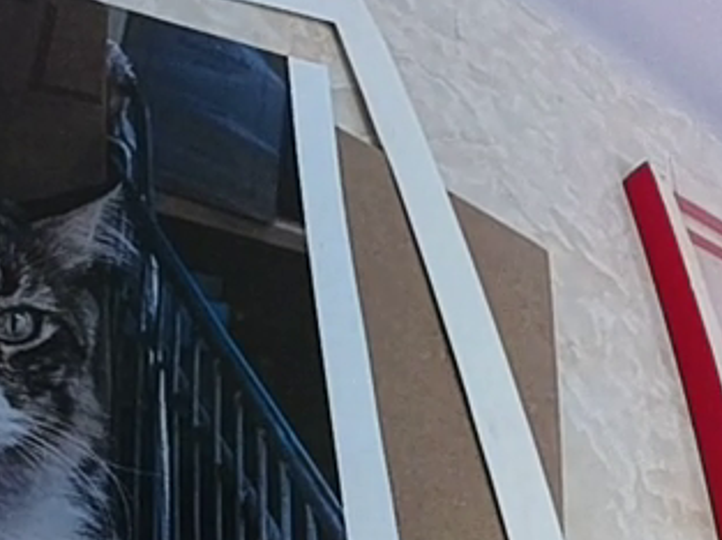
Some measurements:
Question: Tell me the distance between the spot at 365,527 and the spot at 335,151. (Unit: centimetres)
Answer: About 13.5 cm apart.

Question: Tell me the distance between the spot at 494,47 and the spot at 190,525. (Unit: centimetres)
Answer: About 32.2 cm apart.

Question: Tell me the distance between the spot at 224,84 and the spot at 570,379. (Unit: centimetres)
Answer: About 16.8 cm apart.

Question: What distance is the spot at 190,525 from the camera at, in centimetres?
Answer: Depth: 18.2 cm.

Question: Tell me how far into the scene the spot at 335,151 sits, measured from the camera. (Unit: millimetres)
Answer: Its depth is about 287 mm.

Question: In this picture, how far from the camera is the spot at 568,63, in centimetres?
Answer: 47.6 cm from the camera.

